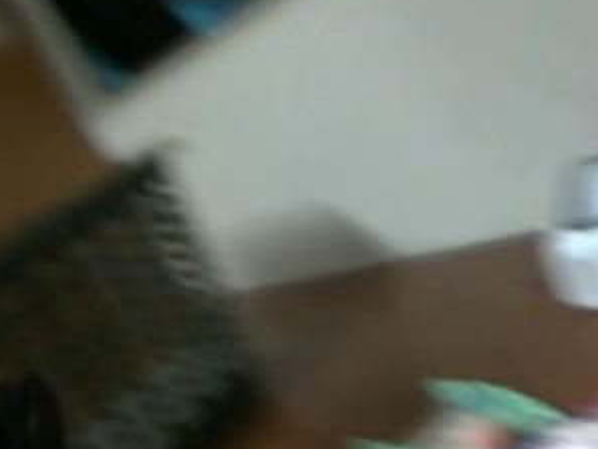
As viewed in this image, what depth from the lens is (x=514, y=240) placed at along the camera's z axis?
27.34 inches

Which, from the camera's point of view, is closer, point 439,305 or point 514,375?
point 514,375

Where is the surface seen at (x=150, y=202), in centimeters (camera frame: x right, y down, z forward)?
(-12.4, -2.0, 57.2)

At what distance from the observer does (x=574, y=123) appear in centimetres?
58.0

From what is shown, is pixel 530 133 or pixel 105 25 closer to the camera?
pixel 530 133

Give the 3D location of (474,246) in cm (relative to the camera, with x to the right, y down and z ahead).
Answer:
(20.1, 2.5, 73.5)

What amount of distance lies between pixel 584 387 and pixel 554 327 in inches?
3.30

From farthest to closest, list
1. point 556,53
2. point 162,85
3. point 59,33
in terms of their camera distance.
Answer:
point 59,33 > point 162,85 > point 556,53

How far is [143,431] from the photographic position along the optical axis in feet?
1.903

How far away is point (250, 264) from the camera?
1.008m

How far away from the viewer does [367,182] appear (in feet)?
2.558

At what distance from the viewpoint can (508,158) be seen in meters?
0.643

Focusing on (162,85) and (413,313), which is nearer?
(413,313)

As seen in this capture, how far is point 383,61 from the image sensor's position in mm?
684

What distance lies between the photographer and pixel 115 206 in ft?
1.786

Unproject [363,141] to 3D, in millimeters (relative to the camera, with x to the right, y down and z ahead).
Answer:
(76, -96, 752)

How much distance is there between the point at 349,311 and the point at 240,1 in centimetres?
40.0

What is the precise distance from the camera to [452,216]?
72.5cm

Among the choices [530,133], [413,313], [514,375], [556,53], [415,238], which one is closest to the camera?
[514,375]

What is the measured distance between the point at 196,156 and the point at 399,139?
1.162 feet

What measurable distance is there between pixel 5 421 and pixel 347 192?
28.69 inches

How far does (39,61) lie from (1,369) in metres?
0.696

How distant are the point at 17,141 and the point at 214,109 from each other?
35.3cm
